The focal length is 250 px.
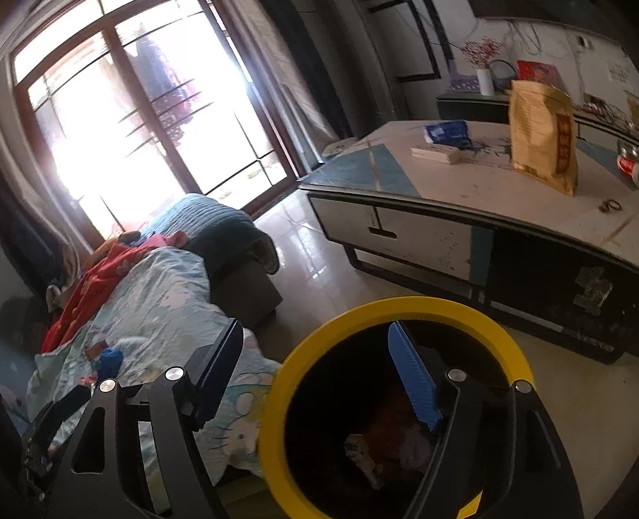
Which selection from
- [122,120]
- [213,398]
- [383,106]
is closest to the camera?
[213,398]

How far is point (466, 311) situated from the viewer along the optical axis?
0.23 meters

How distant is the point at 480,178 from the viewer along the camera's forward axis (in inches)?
20.54

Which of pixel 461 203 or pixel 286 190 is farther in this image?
pixel 286 190

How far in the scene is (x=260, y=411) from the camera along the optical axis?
21.1 cm

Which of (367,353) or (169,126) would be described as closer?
(367,353)

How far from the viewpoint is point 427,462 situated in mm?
250

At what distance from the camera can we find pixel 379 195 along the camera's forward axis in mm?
642

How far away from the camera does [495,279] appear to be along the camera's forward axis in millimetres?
522

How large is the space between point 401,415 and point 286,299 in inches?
33.41

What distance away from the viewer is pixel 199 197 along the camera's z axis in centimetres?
122.1

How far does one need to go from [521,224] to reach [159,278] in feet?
2.43

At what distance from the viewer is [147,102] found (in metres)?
1.15

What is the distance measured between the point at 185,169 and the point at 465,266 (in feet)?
5.71

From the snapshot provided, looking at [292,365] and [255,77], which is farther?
[255,77]

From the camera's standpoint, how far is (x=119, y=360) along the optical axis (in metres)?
0.28

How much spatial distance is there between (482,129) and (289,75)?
1.34 m

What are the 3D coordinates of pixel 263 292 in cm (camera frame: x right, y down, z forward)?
(-21.7, 12.7, 95.5)

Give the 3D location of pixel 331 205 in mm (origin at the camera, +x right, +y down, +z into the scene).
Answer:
(43, -184, 841)

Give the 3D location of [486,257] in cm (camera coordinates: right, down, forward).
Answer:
(40.1, -0.6, 50.8)

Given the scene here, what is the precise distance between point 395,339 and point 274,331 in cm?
95.6

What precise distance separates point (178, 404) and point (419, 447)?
371mm

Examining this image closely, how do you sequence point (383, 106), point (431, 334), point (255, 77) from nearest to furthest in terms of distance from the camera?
point (431, 334)
point (255, 77)
point (383, 106)
